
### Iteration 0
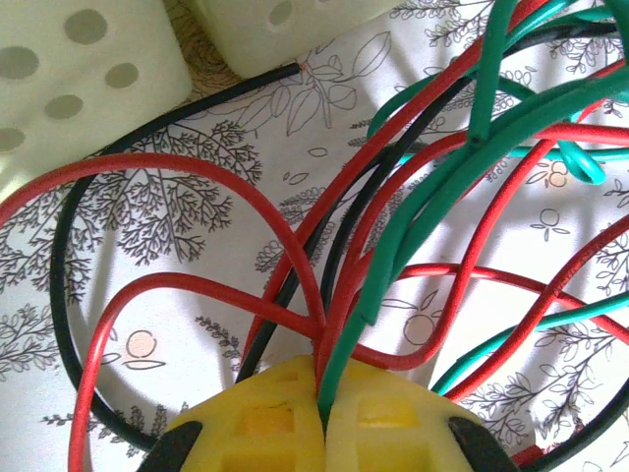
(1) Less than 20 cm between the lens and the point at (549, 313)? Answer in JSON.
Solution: {"result": true}
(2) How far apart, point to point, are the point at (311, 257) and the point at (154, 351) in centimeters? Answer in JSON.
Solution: {"result_cm": 4.8}
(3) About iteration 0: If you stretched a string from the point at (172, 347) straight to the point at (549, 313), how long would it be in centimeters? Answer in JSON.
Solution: {"result_cm": 10.2}
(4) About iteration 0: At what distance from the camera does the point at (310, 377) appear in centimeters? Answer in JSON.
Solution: {"result_cm": 8.0}

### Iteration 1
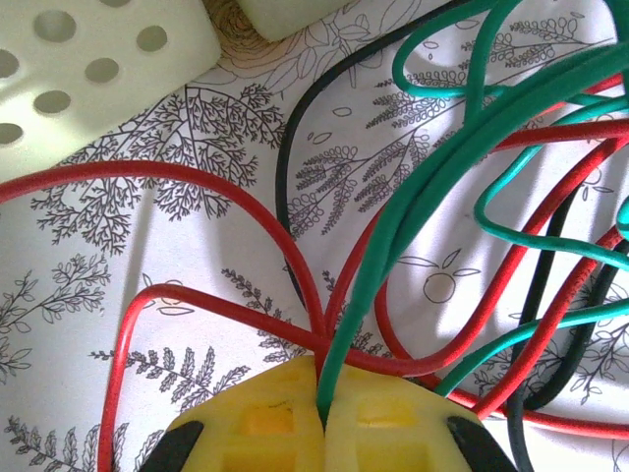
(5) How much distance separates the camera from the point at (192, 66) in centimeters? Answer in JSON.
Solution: {"result_cm": 10.9}

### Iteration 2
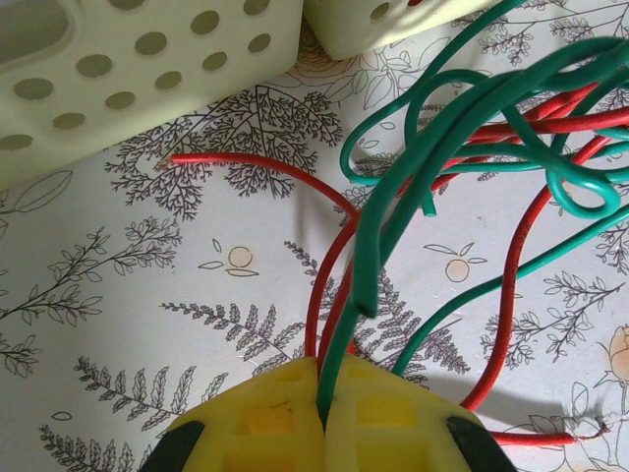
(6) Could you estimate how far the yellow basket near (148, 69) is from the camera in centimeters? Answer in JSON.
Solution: {"result_cm": 10.1}
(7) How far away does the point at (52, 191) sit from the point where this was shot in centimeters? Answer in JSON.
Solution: {"result_cm": 12.4}

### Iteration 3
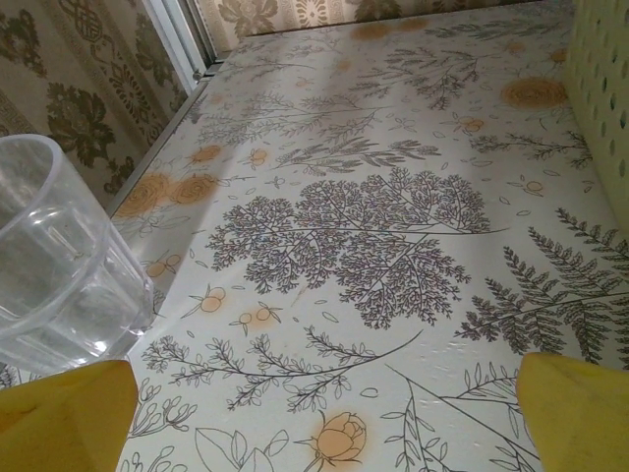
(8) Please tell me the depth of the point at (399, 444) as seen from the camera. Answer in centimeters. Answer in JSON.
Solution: {"result_cm": 13.9}
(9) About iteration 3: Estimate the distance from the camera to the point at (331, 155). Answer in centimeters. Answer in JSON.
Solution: {"result_cm": 25.7}
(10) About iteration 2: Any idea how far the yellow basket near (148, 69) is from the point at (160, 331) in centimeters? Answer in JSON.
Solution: {"result_cm": 7.6}
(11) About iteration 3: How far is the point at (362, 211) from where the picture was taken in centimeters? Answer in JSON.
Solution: {"result_cm": 21.8}
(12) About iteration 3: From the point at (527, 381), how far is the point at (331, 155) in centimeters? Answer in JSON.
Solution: {"result_cm": 19.4}
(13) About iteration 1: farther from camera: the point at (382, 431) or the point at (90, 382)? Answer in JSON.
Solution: {"result": "point at (90, 382)"}
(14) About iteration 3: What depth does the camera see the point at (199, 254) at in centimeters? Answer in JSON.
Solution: {"result_cm": 22.2}
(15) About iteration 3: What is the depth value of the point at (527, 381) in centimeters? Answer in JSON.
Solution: {"result_cm": 9.0}
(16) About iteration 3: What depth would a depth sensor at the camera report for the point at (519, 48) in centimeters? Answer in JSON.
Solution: {"result_cm": 29.9}
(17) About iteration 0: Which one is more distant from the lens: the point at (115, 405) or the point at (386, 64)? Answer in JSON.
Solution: {"result": "point at (386, 64)"}
